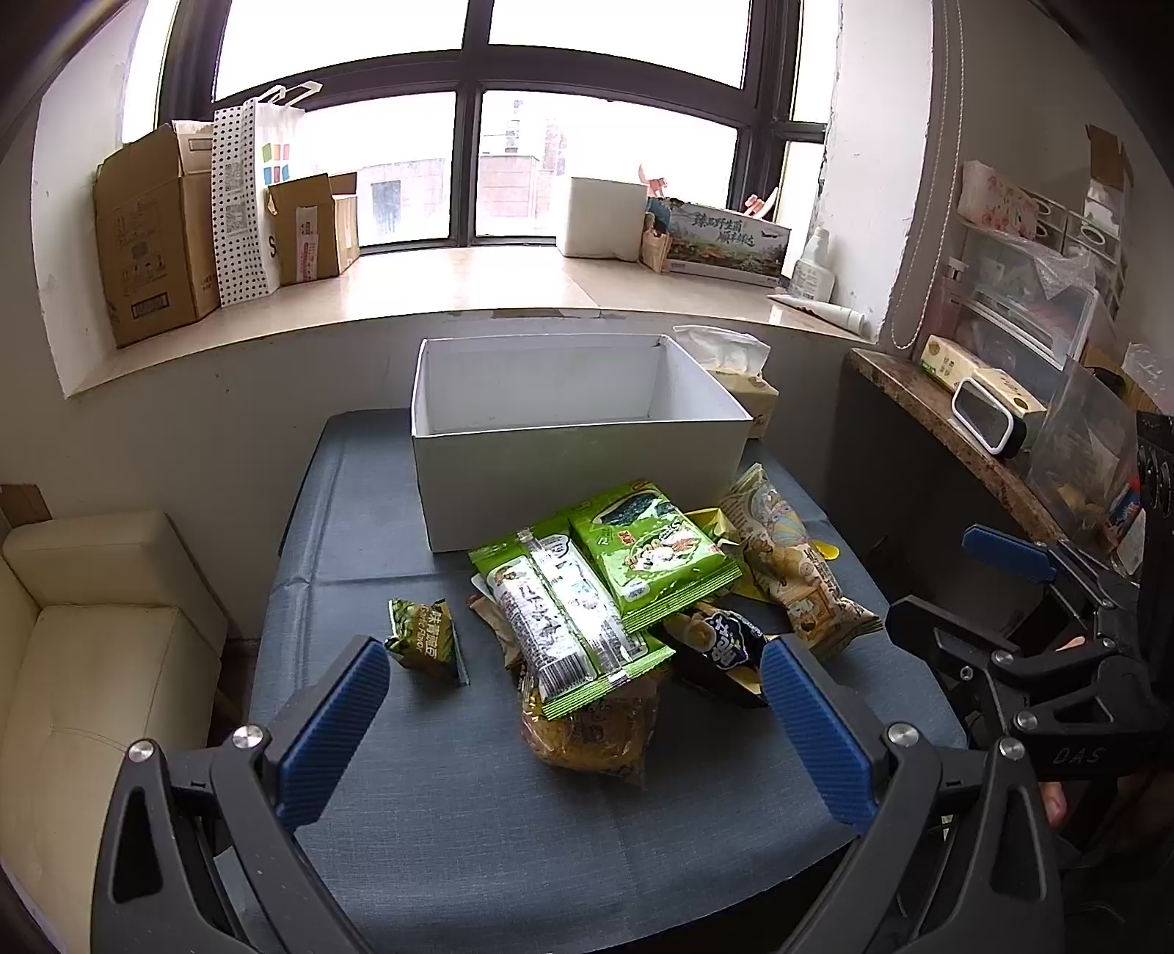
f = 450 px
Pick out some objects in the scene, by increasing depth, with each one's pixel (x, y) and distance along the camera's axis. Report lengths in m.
green snack bag: [575, 643], 0.250 m
bread in plastic wrapper: [610, 735], 0.259 m
green snack bag: [654, 563], 0.281 m
small green snack packet: [423, 638], 0.287 m
white open box: [511, 433], 0.323 m
beige snack bag: [784, 561], 0.343 m
brown cardboard box: [759, 398], 0.538 m
brown cardboard box: [315, 226], 0.600 m
clear plastic bottle: [811, 279], 0.748 m

